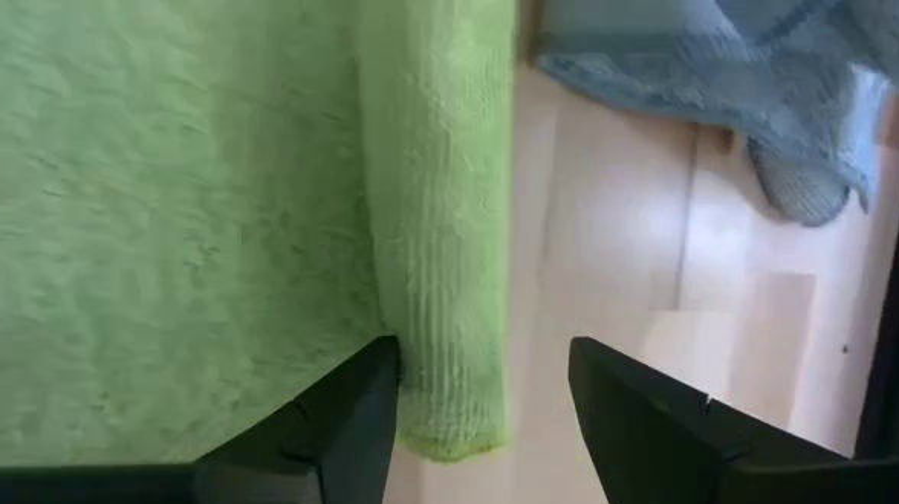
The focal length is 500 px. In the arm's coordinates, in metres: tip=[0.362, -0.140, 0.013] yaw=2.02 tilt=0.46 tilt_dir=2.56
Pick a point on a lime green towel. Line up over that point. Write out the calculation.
Lime green towel: pixel (185, 155)
Going straight down, the gripper lands at: (503, 361)
Gap right in the image ≈ -0.061 m
Gap up in the image ≈ 0.043 m
Image right, in the arm's axes = (cos(yaw), sin(yaw)) = (cos(2.02), sin(2.02)) = (-0.434, 0.901)
Image up, in the arm's axes = (-sin(yaw), cos(yaw)) = (-0.901, -0.434)
Move = gap right × image right + gap up × image up = -0.061 × (-0.434, 0.901) + 0.043 × (-0.901, -0.434) = (-0.012, -0.074) m
Goal = tip + move = (0.362, -0.140) + (-0.012, -0.074) = (0.350, -0.214) m
Distance to move = √((-0.012)² + (-0.074)²) = 0.075 m
Lined up to begin with (within 0.02 m)? 0.075 ≥ 0.02, so no
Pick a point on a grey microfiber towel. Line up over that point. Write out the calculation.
Grey microfiber towel: pixel (777, 69)
Going straight down, the gripper lands at: (503, 361)
Gap right in the image ≈ 0.091 m
Gap up in the image ≈ 0.074 m
Image right, in the arm's axes = (cos(yaw), sin(yaw)) = (cos(2.02), sin(2.02)) = (-0.434, 0.901)
Image up, in the arm's axes = (-sin(yaw), cos(yaw)) = (-0.901, -0.434)
Move = gap right × image right + gap up × image up = 0.091 × (-0.434, 0.901) + 0.074 × (-0.901, -0.434) = (-0.106, 0.050) m
Goal = tip + move = (0.362, -0.140) + (-0.106, 0.050) = (0.256, -0.090) m
Distance to move = √((-0.106)² + 0.050²) = 0.117 m
Lined up to begin with (within 0.02 m)? 0.117 ≥ 0.02, so no
